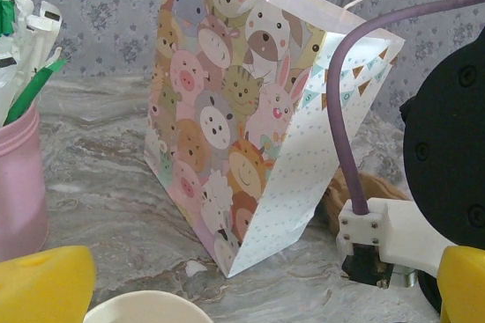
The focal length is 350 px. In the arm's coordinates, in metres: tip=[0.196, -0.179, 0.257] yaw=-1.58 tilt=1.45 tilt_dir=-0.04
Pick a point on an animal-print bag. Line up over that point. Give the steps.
Animal-print bag: pixel (230, 118)
Going straight down, the gripper lands: below the picture
Offset right in the picture ≈ -0.009 m
Offset up in the picture ≈ 0.217 m
Picture right, in the arm's axes = (cos(yaw), sin(yaw)) = (cos(-1.58), sin(-1.58)) = (-0.009, -1.000)
Picture up, in the arm's axes = (-sin(yaw), cos(yaw)) = (1.000, -0.009)
Move = offset right · picture right + offset up · picture up = -0.009 · (-0.009, -1.000) + 0.217 · (1.000, -0.009) = (0.217, 0.007) m
Target = tip + move = (0.196, -0.179) + (0.217, 0.007) = (0.413, -0.172) m
Length of the move = √(0.217² + 0.007²) = 0.217 m
Lined up to begin with (within 0.02 m)? 0.217 ≥ 0.02, so no
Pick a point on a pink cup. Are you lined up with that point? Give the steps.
Pink cup: pixel (5, 179)
Going straight down, the gripper lands: below the picture
Offset right in the picture ≈ -0.163 m
Offset up in the picture ≈ 0.137 m
Picture right, in the arm's axes = (cos(yaw), sin(yaw)) = (cos(-1.58), sin(-1.58)) = (-0.009, -1.000)
Picture up, in the arm's axes = (-sin(yaw), cos(yaw)) = (1.000, -0.009)
Move = offset right · picture right + offset up · picture up = -0.163 · (-0.009, -1.000) + 0.137 · (1.000, -0.009) = (0.138, 0.162) m
Target = tip + move = (0.196, -0.179) + (0.138, 0.162) = (0.334, -0.017) m
Length of the move = √(0.138² + 0.162²) = 0.213 m
Lined up (within 0.02 m)? 0.213 ≥ 0.02, so no
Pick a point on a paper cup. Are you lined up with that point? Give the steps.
Paper cup: pixel (151, 322)
Going straight down, the gripper lands: below the picture
Offset right in the picture ≈ -0.032 m
Offset up in the picture ≈ 0.055 m
Picture right, in the arm's axes = (cos(yaw), sin(yaw)) = (cos(-1.58), sin(-1.58)) = (-0.009, -1.000)
Picture up, in the arm's axes = (-sin(yaw), cos(yaw)) = (1.000, -0.009)
Move = offset right · picture right + offset up · picture up = -0.032 · (-0.009, -1.000) + 0.055 · (1.000, -0.009) = (0.055, 0.032) m
Target = tip + move = (0.196, -0.179) + (0.055, 0.032) = (0.251, -0.147) m
Length of the move = √(0.055² + 0.032²) = 0.064 m
Lined up (within 0.02 m)? 0.064 ≥ 0.02, so no
